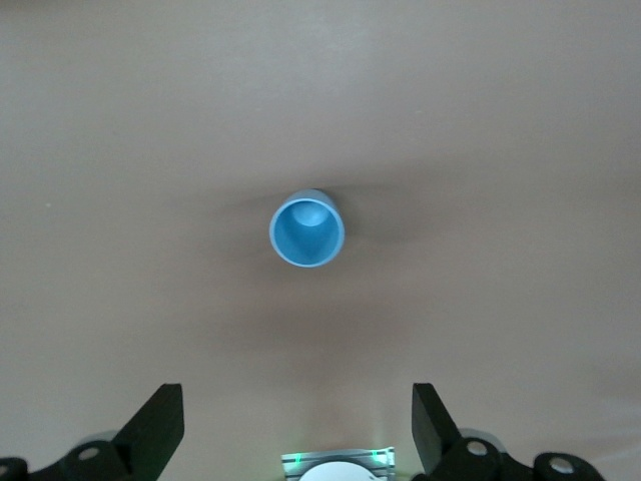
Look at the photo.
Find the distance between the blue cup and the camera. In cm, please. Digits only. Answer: 52
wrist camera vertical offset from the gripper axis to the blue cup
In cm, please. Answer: up by 5
